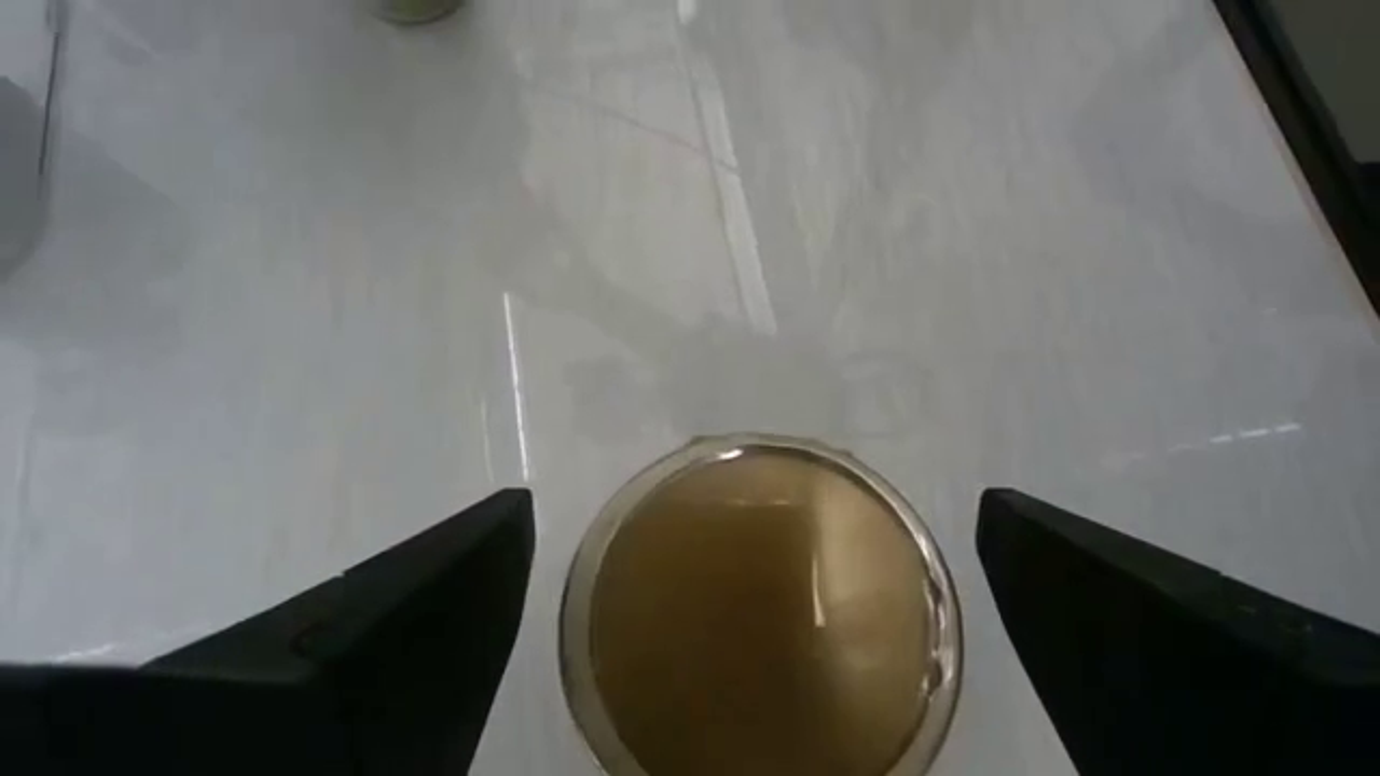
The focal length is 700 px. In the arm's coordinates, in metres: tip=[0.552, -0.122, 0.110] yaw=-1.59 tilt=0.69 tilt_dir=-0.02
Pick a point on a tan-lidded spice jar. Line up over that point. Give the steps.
Tan-lidded spice jar: pixel (755, 628)
Where the gripper would land: (760, 516)
Error right in the picture ~ -0.001 m
Error up in the picture ~ -0.016 m
Picture right, in the arm's axes = (cos(yaw), sin(yaw)) = (cos(-1.59), sin(-1.59)) = (-0.019, -1.000)
Picture up, in the arm's axes = (-sin(yaw), cos(yaw)) = (1.000, -0.019)
Move = error right * picture right + error up * picture up = -0.001 * (-0.019, -1.000) + (-0.016) * (1.000, -0.019) = (-0.016, 0.001) m
Goal = tip + move = (0.552, -0.122) + (-0.016, 0.001) = (0.536, -0.121) m
Length of the move = sqrt((-0.016)**2 + 0.001**2) = 0.016 m
Lined up before the move (within 0.02 m)? 0.016 < 0.02, so yes
